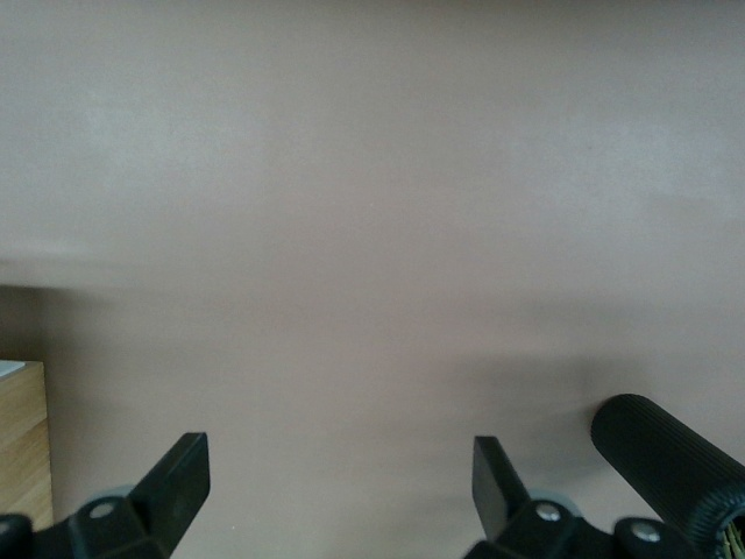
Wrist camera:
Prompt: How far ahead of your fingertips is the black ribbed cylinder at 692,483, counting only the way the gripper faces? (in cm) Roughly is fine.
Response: Still 25 centimetres.

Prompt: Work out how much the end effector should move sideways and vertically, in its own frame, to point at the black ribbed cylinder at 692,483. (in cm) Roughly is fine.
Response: It's 32 centimetres right and 17 centimetres down in the gripper's frame.

